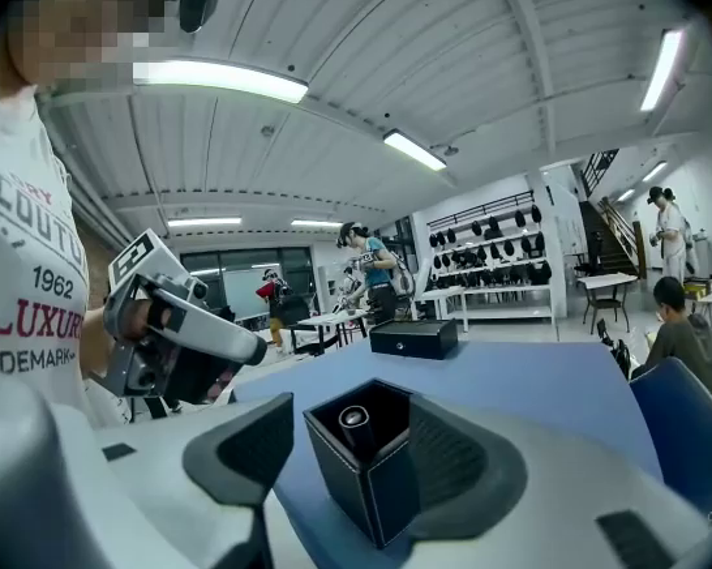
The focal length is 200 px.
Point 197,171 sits 189.4 centimeters from the camera.
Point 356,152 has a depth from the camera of 236.9 centimeters.
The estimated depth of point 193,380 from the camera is 13.1 centimeters.
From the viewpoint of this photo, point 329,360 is 60.8 centimeters away.
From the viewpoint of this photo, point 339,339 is 224.7 centimeters away.
